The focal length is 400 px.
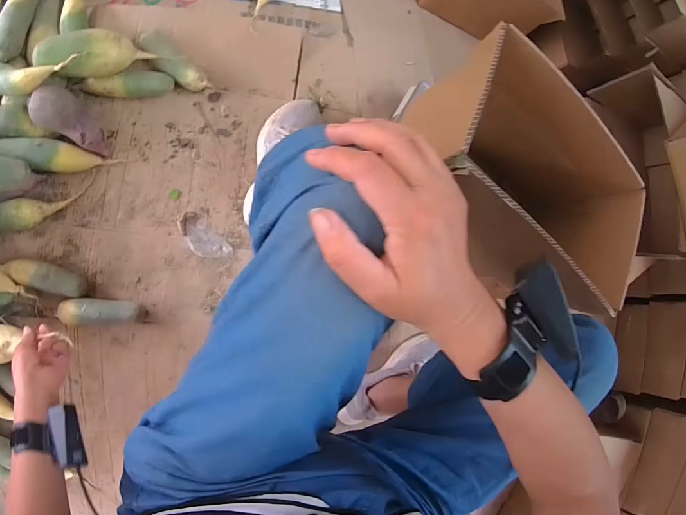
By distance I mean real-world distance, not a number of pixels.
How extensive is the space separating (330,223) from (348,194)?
0.023 meters

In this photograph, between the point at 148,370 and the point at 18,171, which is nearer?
the point at 18,171

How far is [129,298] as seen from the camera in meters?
0.593

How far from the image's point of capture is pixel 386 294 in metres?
0.222

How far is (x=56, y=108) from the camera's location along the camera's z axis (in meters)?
0.458

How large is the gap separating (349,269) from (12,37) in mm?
705

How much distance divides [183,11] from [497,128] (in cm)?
59.3

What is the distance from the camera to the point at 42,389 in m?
0.333

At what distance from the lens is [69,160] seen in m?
0.525

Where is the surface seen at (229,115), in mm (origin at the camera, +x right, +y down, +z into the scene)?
(-197, -258, 662)

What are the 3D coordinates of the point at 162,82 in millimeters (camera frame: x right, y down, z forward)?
(-300, -310, 590)

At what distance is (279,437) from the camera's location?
0.288 m

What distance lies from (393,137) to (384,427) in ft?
1.279

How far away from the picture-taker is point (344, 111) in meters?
0.745

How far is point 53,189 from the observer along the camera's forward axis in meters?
0.551

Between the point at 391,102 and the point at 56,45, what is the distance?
64.4 cm

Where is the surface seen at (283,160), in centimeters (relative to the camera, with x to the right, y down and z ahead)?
(-4.4, -7.4, 29.5)

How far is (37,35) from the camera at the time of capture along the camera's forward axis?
0.467 m

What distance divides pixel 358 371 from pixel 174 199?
0.487 m
